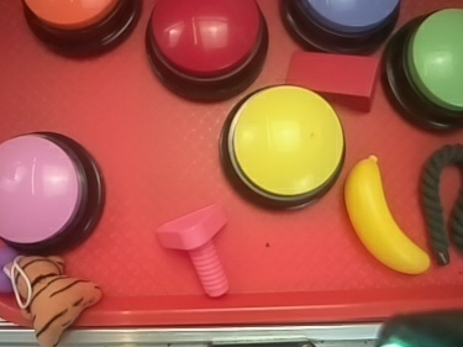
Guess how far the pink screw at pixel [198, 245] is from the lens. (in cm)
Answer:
26.9cm from the camera.
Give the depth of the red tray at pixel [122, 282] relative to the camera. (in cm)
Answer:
Looks like 29.1cm.
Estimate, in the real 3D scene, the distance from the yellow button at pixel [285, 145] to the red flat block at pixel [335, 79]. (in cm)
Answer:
The distance is about 6.6cm.
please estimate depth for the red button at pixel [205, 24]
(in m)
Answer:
Approximately 0.257m.
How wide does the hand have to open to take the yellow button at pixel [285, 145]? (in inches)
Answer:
It's about 3.1in across.
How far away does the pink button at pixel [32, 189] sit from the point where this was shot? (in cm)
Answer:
25.5cm, roughly.
